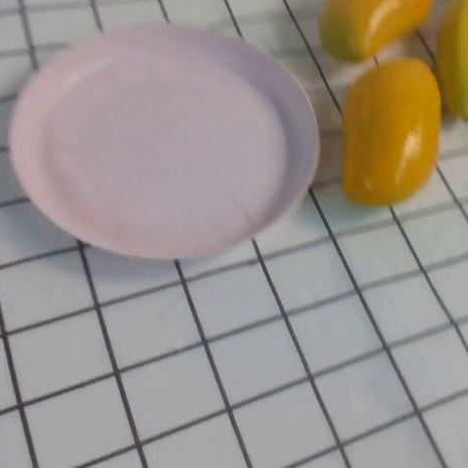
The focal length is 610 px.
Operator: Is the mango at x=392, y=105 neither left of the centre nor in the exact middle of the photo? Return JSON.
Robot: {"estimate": "yes"}
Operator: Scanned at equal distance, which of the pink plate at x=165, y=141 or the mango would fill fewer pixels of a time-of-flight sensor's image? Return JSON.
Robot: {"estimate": "the mango"}
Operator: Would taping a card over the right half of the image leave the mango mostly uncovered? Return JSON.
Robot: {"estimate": "no"}
